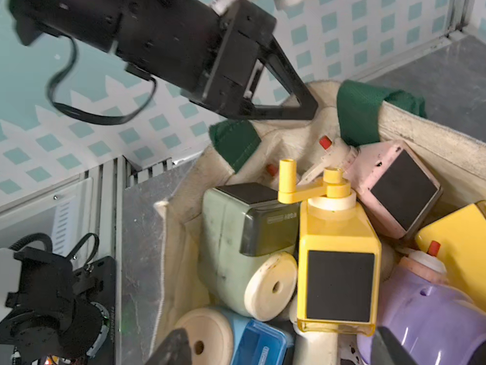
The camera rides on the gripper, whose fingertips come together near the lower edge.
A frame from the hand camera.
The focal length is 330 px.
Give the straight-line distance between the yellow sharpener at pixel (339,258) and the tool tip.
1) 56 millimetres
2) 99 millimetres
2)
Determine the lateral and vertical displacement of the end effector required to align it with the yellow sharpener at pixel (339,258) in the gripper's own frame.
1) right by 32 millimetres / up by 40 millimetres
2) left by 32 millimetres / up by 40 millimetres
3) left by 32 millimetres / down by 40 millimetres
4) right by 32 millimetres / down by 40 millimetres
4)
